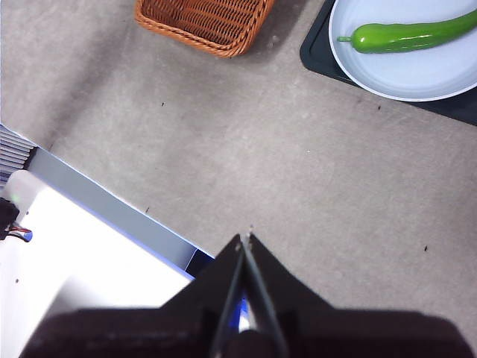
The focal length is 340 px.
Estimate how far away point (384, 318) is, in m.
0.06
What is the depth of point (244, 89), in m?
0.46
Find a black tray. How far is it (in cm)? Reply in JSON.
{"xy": [459, 107], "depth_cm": 36.4}
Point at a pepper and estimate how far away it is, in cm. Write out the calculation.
Location: (371, 37)
Opposite edges: (407, 24), (410, 50)
Apparent size = sqrt((410 - 407)^2 + (50 - 24)^2) = 26 px
Actual size ≈ 2.8 cm
Depth = focal length * actual size / apparent size = 340 * 2.8 / 26 = 36.6 cm
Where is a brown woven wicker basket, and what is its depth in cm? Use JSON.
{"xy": [220, 27], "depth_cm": 48.0}
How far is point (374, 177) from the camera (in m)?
0.38
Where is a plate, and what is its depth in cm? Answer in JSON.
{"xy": [440, 72], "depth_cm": 37.6}
